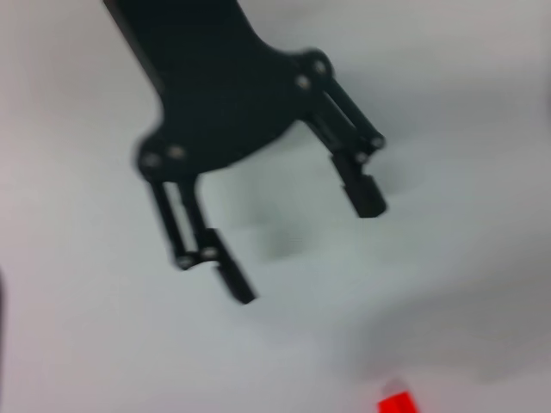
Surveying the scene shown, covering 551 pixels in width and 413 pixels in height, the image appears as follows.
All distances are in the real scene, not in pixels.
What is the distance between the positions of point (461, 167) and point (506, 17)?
4.58 inches

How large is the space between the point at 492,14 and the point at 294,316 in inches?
9.18

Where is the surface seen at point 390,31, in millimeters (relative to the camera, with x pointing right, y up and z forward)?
(71, 116, 342)

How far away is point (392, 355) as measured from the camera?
25.2 cm

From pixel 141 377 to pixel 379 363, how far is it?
11.7cm

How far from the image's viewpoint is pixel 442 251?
272 mm

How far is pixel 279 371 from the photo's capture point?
0.25 m

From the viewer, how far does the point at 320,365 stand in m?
0.25

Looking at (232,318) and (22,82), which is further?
(22,82)

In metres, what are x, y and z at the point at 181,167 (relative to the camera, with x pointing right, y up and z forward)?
(-0.032, 0.013, 0.165)

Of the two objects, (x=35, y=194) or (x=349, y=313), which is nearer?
(x=349, y=313)

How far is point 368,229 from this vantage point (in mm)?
282

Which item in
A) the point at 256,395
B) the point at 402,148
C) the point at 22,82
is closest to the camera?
the point at 256,395

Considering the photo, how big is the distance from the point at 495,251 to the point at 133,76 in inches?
9.85

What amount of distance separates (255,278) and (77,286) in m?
0.10

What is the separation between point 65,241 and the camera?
30.1cm

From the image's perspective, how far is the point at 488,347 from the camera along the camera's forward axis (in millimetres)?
249

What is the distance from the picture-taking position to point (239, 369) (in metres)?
0.26

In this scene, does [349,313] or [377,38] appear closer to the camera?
[349,313]

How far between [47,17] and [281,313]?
28.6 centimetres

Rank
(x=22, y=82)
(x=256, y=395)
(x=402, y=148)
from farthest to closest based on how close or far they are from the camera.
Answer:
(x=22, y=82) → (x=402, y=148) → (x=256, y=395)

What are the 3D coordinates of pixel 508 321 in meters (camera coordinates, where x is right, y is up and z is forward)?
(0.109, -0.054, 0.253)

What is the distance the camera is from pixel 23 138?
33.9 cm
